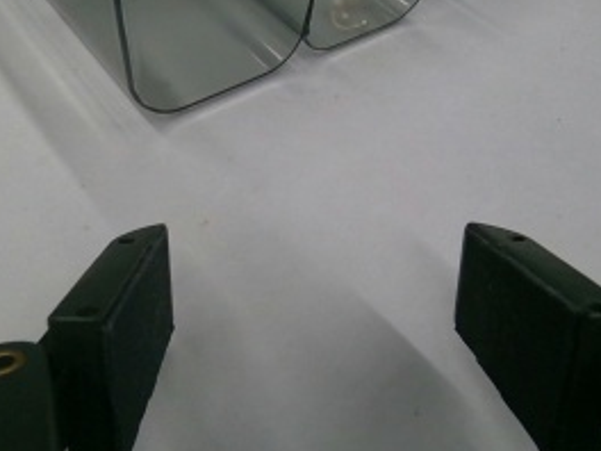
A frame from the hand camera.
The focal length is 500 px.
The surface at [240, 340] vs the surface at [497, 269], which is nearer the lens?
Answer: the surface at [497, 269]
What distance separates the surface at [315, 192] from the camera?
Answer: 14 cm
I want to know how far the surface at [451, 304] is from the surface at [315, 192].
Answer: 5 cm
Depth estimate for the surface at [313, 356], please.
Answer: 11 cm
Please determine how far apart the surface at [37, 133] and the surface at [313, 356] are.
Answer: 10 cm
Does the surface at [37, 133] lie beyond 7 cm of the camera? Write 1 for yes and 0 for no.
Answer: 1
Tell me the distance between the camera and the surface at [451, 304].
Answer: 13 cm
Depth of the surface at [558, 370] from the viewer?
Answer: 7 cm
